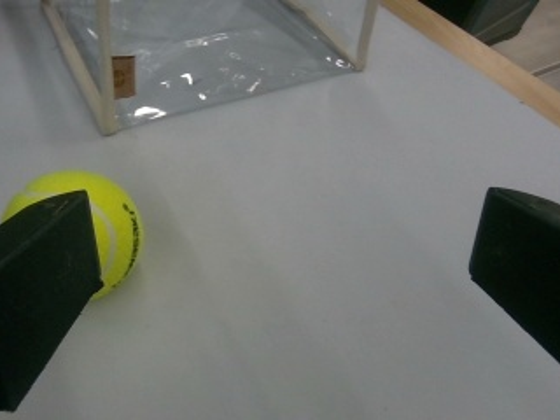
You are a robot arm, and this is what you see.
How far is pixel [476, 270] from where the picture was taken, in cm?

It's about 9.1 cm away.

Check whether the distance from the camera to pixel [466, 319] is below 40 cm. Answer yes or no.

Yes

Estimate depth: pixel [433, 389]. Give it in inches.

The depth is 8.1 in.

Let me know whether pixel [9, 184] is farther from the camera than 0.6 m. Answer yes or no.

No

